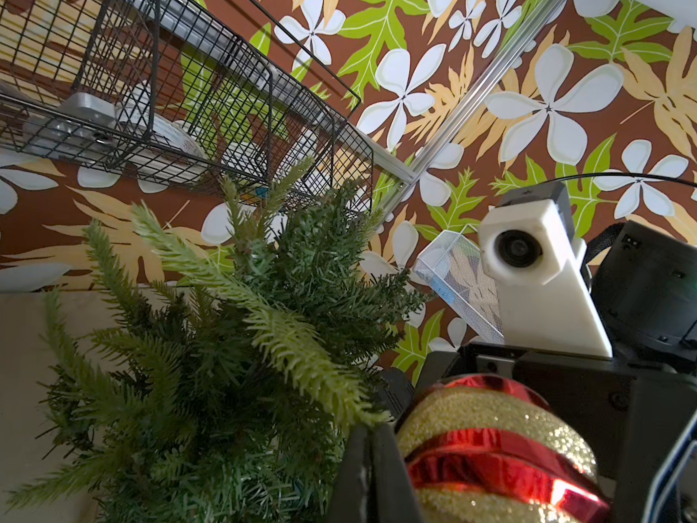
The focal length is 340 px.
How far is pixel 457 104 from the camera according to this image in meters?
0.800

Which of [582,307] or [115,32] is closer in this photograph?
[582,307]

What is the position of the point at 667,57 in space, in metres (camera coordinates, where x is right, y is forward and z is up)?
(0.626, 0.606, 0.375)

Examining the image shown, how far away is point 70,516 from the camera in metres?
0.340

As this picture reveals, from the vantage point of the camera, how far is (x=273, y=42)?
42.8cm

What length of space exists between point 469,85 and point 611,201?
0.393 m

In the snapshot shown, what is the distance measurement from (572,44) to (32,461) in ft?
3.545

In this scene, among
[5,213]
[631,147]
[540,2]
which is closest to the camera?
[5,213]

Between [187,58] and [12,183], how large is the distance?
22.5 cm

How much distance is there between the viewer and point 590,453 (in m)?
0.099

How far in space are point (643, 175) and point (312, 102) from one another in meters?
0.646

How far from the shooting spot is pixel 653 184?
2.008ft

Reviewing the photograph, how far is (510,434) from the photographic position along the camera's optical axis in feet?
0.314

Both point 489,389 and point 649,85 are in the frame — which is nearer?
point 489,389

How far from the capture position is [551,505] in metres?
0.087

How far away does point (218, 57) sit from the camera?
1.219 feet

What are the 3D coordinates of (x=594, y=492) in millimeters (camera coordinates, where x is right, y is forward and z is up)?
(69, 90, -61)

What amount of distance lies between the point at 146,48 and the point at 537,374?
441 millimetres

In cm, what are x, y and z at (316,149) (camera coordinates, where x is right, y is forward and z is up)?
(-5.4, 59.2, 18.5)

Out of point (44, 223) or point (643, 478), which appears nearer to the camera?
point (643, 478)

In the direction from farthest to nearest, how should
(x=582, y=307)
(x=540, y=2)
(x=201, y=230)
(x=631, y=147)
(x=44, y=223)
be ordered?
(x=540, y=2)
(x=631, y=147)
(x=201, y=230)
(x=44, y=223)
(x=582, y=307)

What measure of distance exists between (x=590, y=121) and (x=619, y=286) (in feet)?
2.185

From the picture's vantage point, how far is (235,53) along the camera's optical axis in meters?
0.376
